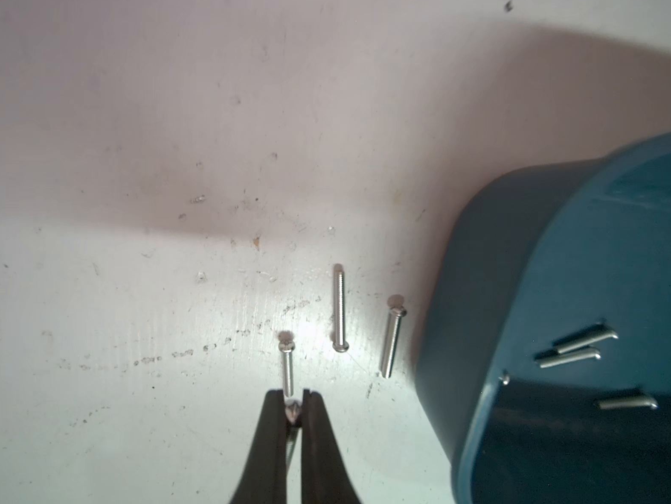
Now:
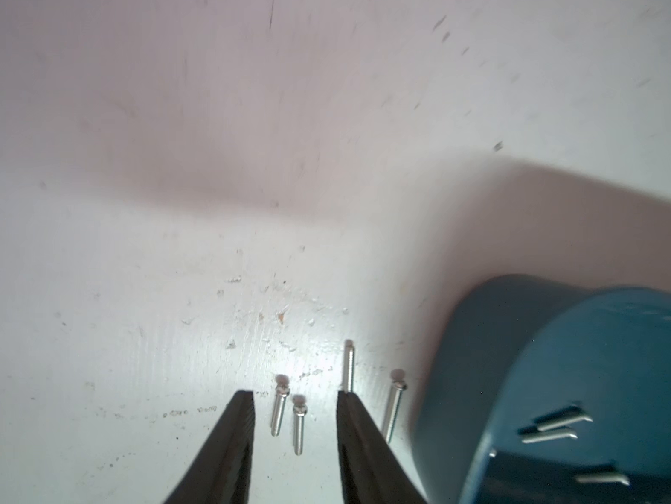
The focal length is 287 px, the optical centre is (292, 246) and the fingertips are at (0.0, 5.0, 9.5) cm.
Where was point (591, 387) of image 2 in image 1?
[616, 301]
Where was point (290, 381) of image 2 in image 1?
[274, 316]
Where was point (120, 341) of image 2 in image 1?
[74, 281]
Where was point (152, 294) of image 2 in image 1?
[103, 225]
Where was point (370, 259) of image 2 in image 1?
[356, 165]
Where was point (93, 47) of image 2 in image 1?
out of view
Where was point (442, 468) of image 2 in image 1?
[448, 403]
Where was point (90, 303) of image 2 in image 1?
[32, 240]
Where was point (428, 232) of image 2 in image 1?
[424, 126]
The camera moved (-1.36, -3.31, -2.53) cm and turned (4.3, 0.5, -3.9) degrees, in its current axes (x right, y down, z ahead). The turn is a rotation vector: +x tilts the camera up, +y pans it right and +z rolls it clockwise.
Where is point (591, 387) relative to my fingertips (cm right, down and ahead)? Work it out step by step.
In image 1: (616, 301)
Lens distortion: small, but non-square pixels can throw off triangulation
Depth ≈ 19.4 cm
Right of the camera ≈ 20.3 cm
Down from the camera ≈ 9.0 cm
Offset = (right, down, depth) - fingertips = (20.3, 9.0, 19.4) - (0.0, 5.0, 9.5) = (20.3, 4.0, 9.9) cm
Between the fingers? no
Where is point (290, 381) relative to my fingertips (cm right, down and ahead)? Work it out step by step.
In image 1: (274, 316)
Lens distortion: small, but non-square pixels can throw off triangulation
Depth ≈ 18.4 cm
Right of the camera ≈ -0.1 cm
Down from the camera ≈ 8.1 cm
Offset = (right, down, depth) - fingertips = (-0.1, 8.1, 18.4) - (0.0, 5.0, 9.5) = (-0.1, 3.1, 8.9) cm
Between the fingers? no
